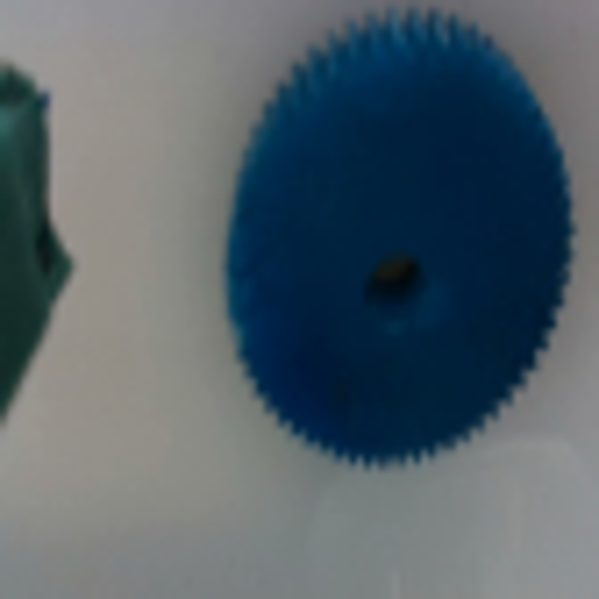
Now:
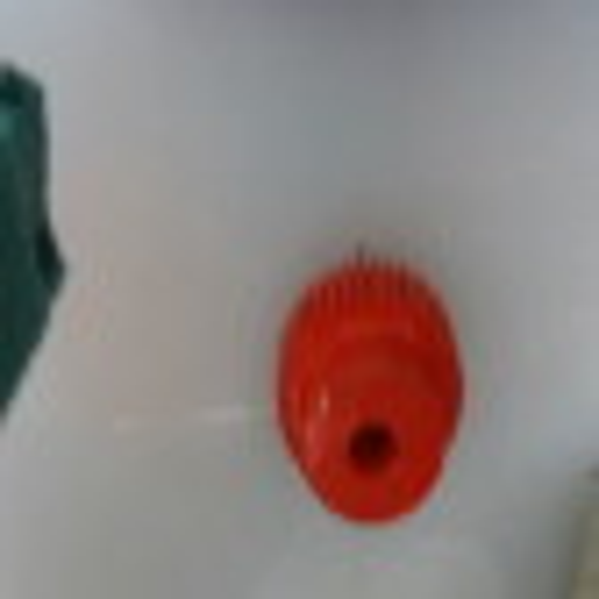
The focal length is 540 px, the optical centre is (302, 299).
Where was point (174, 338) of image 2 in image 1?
[127, 422]
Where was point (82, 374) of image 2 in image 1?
[60, 443]
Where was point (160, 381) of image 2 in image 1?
[119, 452]
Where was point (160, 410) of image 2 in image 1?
[120, 472]
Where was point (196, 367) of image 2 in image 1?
[145, 443]
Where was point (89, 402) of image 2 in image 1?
[66, 464]
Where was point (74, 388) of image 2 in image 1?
[55, 453]
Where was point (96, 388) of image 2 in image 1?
[71, 454]
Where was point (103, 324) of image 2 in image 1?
[73, 409]
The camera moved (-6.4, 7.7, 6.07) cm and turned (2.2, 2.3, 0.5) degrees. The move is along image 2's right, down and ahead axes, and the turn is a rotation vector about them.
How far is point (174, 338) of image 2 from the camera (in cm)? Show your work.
Same point in image 1: (127, 422)
Lens distortion: too large to triangulate
Depth ≈ 28.0 cm
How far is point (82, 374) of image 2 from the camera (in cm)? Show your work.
Same point in image 1: (60, 443)
Lens distortion: too large to triangulate
Depth ≈ 29.0 cm
